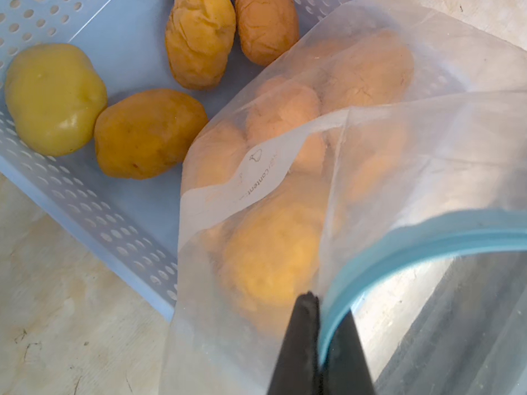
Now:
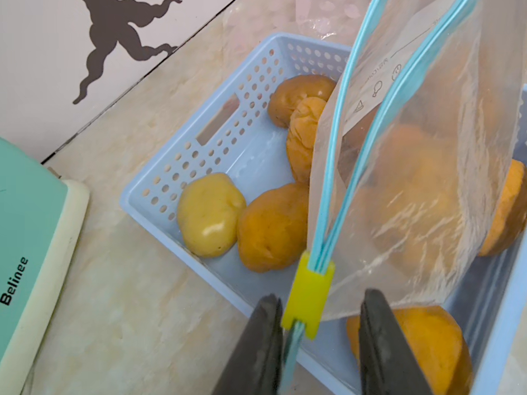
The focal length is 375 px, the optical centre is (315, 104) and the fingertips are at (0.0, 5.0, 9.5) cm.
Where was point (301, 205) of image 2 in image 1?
[180, 128]
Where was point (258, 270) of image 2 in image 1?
[120, 179]
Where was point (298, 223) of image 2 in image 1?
[174, 147]
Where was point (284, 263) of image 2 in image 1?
[151, 176]
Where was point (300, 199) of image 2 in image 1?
[178, 119]
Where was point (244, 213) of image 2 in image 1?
[104, 118]
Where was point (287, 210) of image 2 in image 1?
[160, 131]
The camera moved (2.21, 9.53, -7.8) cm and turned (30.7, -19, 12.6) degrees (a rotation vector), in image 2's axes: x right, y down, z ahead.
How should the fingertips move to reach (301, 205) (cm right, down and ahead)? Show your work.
Match in image 1: (180, 128)
Lens distortion: small
Without the rotation = (180, 128) rotated by (-30.7, 19, -12.6) degrees = (332, 373)
Shift in y = 373 - 205 = 168 px
Pixels from centre = 373 - 104 = 269 px
Depth = (focal length · move down - pixels from centre · move ahead) / shift = (375 · 9.53 - 269 · (-7.8)) / 168 = (3573.75 - (-2098.2)) / 168 = 5671.95 / 168 = 33.8 cm
Right of the camera ≈ -1.2 cm
Down from the camera ≈ 8.5 cm
Offset = (right, down, depth) - fingertips = (-1.2, 8.5, 33.8) - (0.0, 5.0, 9.5) = (-1.2, 3.5, 24.3) cm
Between the fingers? no
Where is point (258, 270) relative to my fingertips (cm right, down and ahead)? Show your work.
Match in image 1: (120, 179)
Lens distortion: small
Without the rotation = (120, 179) rotated by (-30.7, 19, -12.6) degrees = (273, 455)
Shift in y = 455 - 270 = 185 px
Pixels from centre = 455 - 104 = 351 px
Depth = (focal length · move down - pixels from centre · move ahead) / shift = (375 · 9.53 - 351 · (-7.8)) / 185 = (3573.75 - (-2737.8)) / 185 = 6311.55 / 185 = 34.1 cm
Right of the camera ≈ -5.2 cm
Down from the camera ≈ 14.2 cm
Offset = (right, down, depth) - fingertips = (-5.2, 14.2, 34.1) - (0.0, 5.0, 9.5) = (-5.2, 9.2, 24.6) cm
Between the fingers? no
